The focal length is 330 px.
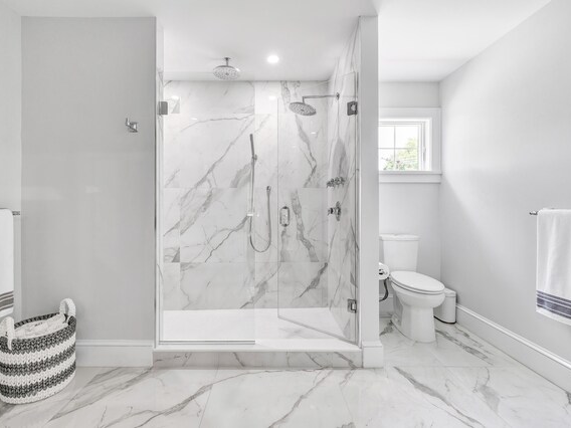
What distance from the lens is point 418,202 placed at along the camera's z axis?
3.32 meters

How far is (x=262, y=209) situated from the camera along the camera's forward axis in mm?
2469

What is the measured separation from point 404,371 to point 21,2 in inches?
133

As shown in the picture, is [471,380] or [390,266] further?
[390,266]

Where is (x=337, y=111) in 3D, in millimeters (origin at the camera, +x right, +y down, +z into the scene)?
(384, -763, 2439)

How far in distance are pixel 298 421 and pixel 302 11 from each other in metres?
2.39

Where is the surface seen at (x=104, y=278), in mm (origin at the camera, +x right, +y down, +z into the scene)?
(-1233, 441, 2239)

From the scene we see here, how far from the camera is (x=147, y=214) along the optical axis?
7.33ft

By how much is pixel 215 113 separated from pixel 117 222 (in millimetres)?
1015

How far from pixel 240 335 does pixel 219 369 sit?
0.25 metres

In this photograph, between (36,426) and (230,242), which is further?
(230,242)

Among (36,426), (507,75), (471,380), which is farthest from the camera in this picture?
(507,75)

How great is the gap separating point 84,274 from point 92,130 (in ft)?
3.22

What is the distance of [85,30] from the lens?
2225mm

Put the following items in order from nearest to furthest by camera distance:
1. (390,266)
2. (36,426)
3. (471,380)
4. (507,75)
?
(36,426)
(471,380)
(507,75)
(390,266)

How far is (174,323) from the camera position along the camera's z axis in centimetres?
234

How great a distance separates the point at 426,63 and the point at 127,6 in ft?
7.89

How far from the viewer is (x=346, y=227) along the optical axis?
2.42 m

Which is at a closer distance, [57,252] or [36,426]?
[36,426]

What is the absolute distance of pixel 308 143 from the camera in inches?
100

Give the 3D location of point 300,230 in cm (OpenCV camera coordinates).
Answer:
(12, 13, 260)

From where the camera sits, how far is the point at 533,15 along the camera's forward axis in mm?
2160

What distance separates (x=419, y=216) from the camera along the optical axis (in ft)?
10.9
